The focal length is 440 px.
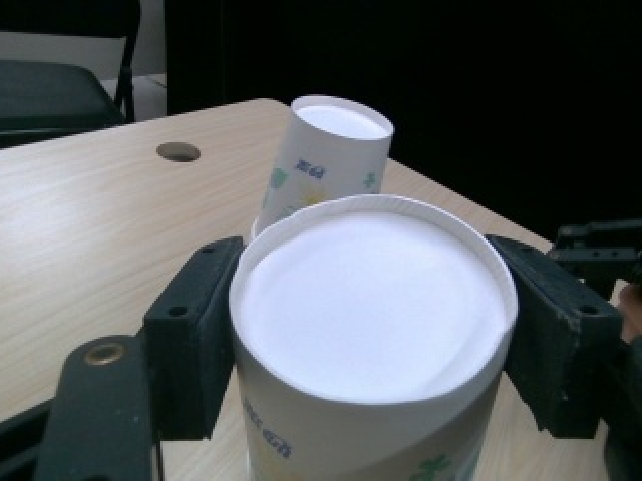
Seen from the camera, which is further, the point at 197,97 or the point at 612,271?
the point at 197,97

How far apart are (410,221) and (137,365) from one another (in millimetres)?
63

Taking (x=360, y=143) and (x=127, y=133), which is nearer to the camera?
(x=360, y=143)

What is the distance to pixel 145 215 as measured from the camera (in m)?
0.406

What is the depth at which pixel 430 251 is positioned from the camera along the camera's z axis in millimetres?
92

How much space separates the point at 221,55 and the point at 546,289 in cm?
156.6

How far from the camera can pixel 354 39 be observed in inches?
44.84

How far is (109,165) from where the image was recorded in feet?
1.501

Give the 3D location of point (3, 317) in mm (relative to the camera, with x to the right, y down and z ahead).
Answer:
(-212, 51, 288)

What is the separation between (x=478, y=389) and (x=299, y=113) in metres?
0.169

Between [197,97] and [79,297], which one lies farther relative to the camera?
[197,97]

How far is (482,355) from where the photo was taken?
2.93 inches

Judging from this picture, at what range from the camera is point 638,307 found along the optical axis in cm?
24.8

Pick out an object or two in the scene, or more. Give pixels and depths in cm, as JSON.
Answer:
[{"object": "cup", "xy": [372, 331], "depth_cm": 8.0}]

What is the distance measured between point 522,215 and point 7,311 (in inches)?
39.08

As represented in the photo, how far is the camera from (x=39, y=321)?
292 millimetres

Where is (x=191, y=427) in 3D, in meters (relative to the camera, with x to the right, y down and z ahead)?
(-0.023, 0.033, 0.076)

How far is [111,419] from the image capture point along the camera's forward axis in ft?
0.178
